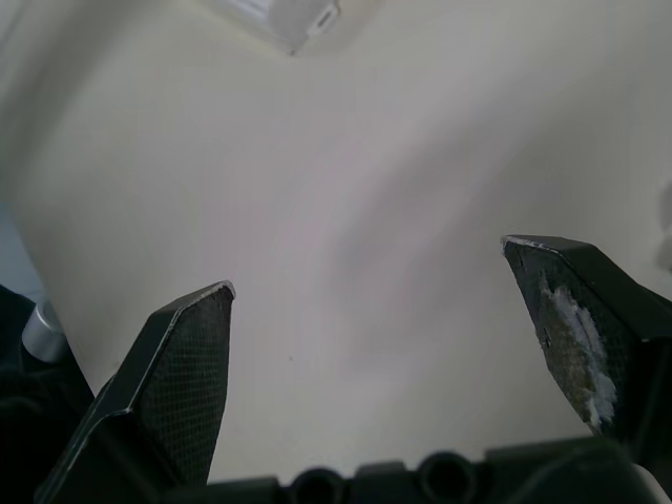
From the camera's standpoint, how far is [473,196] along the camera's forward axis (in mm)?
144

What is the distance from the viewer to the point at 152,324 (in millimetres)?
73

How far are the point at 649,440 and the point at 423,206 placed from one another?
0.101 metres

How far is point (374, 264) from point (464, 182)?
4.3 cm

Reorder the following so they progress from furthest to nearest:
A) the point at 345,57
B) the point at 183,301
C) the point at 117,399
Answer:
the point at 345,57, the point at 183,301, the point at 117,399

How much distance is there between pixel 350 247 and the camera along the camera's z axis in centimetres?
15.8

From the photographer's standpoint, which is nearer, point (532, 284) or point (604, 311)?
point (604, 311)

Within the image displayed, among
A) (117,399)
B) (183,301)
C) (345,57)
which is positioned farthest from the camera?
(345,57)

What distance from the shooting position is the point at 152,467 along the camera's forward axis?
0.203 ft

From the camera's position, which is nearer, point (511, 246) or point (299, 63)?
point (511, 246)

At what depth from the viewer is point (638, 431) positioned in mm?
61

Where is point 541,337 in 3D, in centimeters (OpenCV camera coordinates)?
(4.4, 1.8, 8.7)

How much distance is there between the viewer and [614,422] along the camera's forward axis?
2.54 inches

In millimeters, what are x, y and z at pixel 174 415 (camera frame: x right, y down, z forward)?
(-25, 27, 68)

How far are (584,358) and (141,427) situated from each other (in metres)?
0.073

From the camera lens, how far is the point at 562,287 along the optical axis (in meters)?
0.075

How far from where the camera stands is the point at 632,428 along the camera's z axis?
0.202 feet

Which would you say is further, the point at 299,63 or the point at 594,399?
the point at 299,63

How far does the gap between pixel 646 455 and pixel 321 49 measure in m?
0.183

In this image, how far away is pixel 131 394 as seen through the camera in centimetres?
6.0

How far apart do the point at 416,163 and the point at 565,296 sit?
9.3 cm

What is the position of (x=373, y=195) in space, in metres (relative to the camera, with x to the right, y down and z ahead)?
(0.017, -0.022, 0.160)

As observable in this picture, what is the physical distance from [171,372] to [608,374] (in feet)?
0.231
